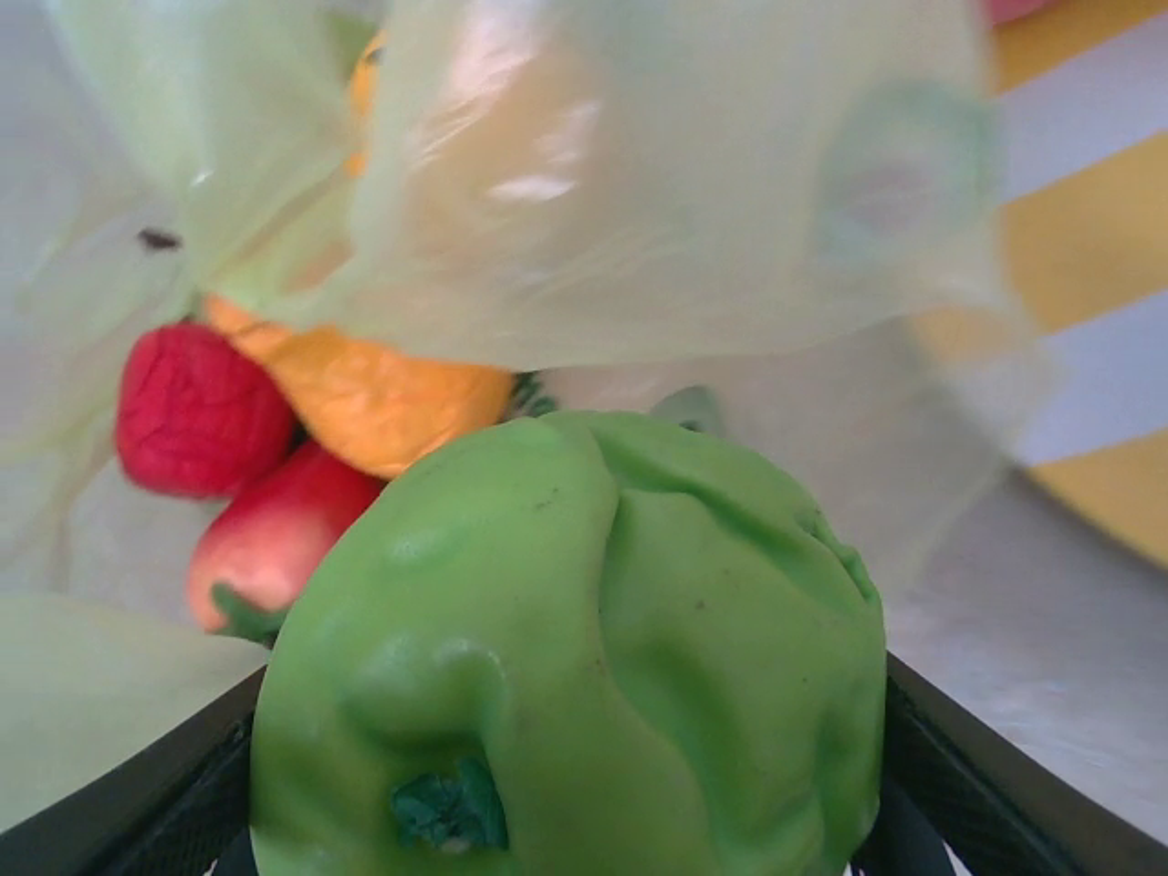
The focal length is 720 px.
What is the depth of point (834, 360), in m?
0.192
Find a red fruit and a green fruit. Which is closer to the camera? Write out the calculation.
Red fruit: at (192, 411), depth ~ 23.2 cm
Green fruit: at (584, 677), depth ~ 6.4 cm
Depths: 6.4 < 23.2
Closer to the camera: green fruit
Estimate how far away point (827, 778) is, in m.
0.072
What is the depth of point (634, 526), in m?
0.074
